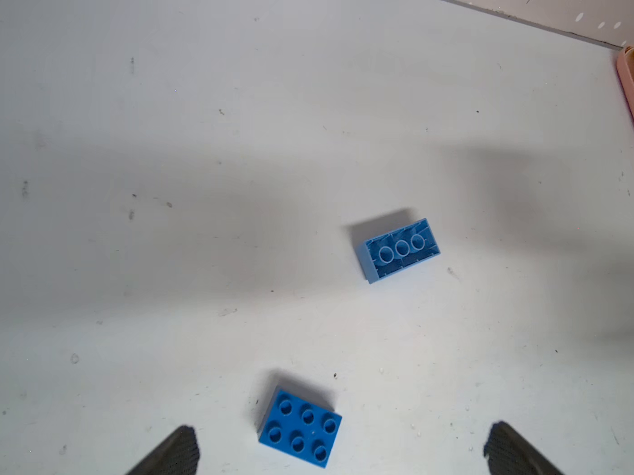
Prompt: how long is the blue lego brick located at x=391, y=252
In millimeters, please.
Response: Approx. 68 mm

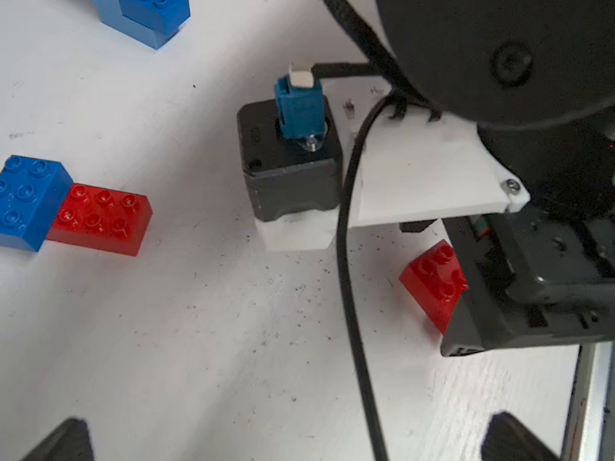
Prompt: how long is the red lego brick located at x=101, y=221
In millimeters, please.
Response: Approx. 52 mm

